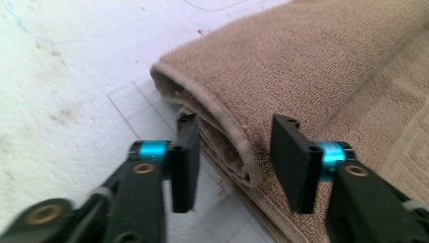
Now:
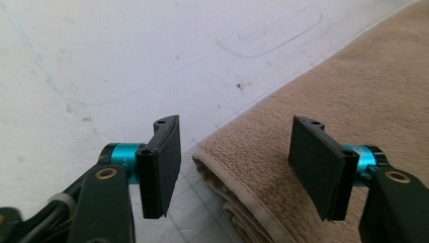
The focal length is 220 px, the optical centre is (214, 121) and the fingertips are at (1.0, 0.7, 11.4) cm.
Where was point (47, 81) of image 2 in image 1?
[17, 23]
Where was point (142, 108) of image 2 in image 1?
[108, 46]
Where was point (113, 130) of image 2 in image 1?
[80, 62]
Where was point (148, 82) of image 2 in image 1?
[114, 27]
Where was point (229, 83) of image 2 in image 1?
[190, 29]
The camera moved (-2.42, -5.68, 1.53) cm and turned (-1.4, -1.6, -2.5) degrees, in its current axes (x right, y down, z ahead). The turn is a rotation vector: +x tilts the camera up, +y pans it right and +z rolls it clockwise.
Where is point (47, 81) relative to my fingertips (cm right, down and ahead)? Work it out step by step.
In image 1: (17, 23)
Lens distortion: small
With the camera's turn undone = (17, 23) rotated by (1.4, 1.6, 2.5) degrees = (30, 11)
Shift in y = 11 − 81 = -70 px
Pixels from centre = 11 − 121 = -110 px
Depth = (focal length × move down − pixels from centre × move ahead) / shift = (220 × (-5.68) − (-110) × 1.53) / (-70) = (-1249.6 − (-168.3)) / (-70) = -1081.3 / (-70) = 15.4 cm
Right of the camera ≈ -11.9 cm
Down from the camera ≈ -2.8 cm
Offset = (right, down, depth) − fingertips = (-11.9, -2.8, 15.4) − (1.0, 0.7, 11.4) = (-12.9, -3.5, 4.0) cm
Is that point where the fingertips would close? no
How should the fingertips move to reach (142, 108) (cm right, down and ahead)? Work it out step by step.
In image 1: (108, 46)
Lens distortion: small
With the camera's turn undone = (108, 46) rotated by (1.4, 1.6, 2.5) degrees = (118, 37)
Shift in y = 37 − 108 = -71 px
Pixels from centre = 37 − 121 = -84 px
Depth = (focal length × move down − pixels from centre × move ahead) / shift = (220 × (-5.68) − (-84) × 1.53) / (-71) = (-1249.6 − (-128.52)) / (-71) = -1121.08 / (-71) = 15.8 cm
Right of the camera = (x − centre x) × depth / focal length = (142 − 214) × 15.8 / 220 = -5.2 cm
Down from the camera = (y − centre y) × depth / focal length = (108 − 121) × 15.8 / 220 = -0.9 cm
Offset = (right, down, depth) − fingertips = (-5.2, -0.9, 15.8) − (1.0, 0.7, 11.4) = (-6.2, -1.6, 4.4) cm
Is that point where the fingertips would close? no
